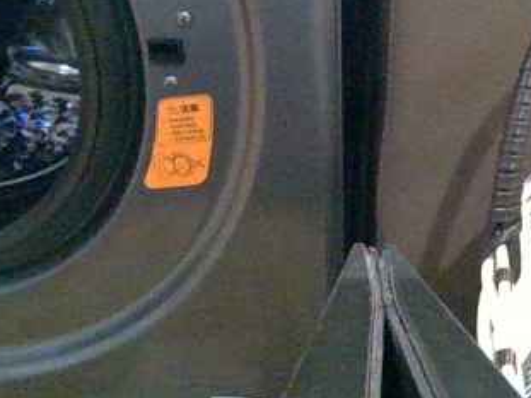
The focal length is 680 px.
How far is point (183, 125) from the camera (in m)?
0.36
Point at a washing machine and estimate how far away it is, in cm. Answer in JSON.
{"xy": [48, 199], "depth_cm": 40.9}
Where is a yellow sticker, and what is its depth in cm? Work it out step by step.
Location: (185, 118)
Endpoints: (156, 138), (210, 145)
Size in pixels = √((210 - 156)² + (145 - 138)²) = 54 px
Real size ≈ 3.0 cm
Distance = focal length · real size / size in pixels = 680 · 3.0 / 54 = 37.8 cm
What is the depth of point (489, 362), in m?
0.07
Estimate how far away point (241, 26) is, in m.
0.33
